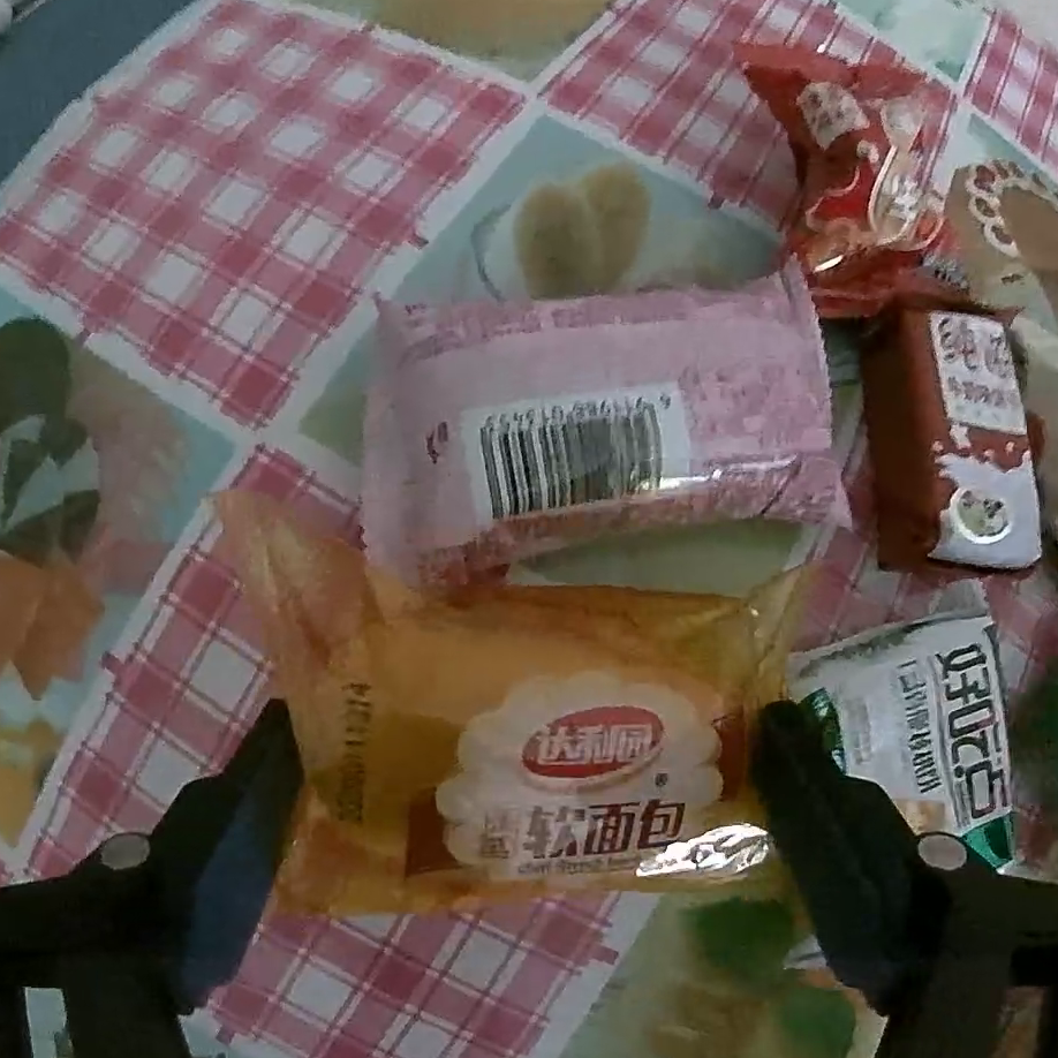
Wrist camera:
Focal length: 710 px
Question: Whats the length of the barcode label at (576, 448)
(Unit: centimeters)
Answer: 4.0 centimeters

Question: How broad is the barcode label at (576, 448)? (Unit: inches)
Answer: 0.7 inches

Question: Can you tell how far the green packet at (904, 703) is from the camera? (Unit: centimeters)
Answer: 13.0 centimeters

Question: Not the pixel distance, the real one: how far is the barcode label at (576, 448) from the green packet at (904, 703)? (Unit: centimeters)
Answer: 8.7 centimeters

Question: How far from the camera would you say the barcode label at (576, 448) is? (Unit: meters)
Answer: 0.122 meters

